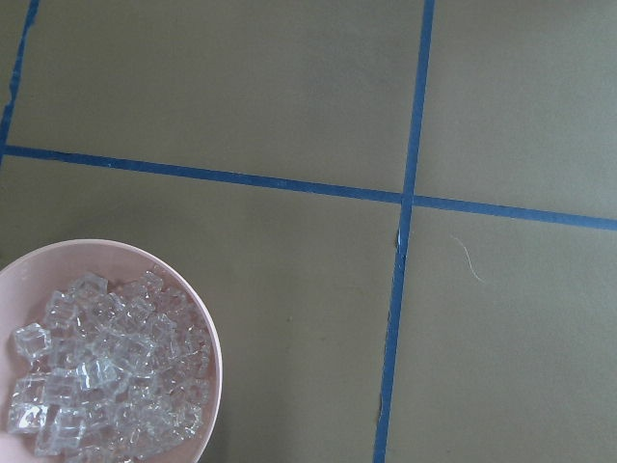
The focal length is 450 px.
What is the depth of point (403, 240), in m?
0.419
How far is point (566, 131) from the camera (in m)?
0.429
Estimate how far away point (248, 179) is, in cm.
43.1
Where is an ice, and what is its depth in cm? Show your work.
Location: (33, 340)
Endpoints: (17, 347), (49, 335)
Size in the image = sqrt((49 - 17)^2 + (347 - 335)^2) = 34 px
Actual size ≈ 2.7 cm
Distance from the camera = focal length * actual size / size in the image = 450 * 2.7 / 34 = 35.7 cm
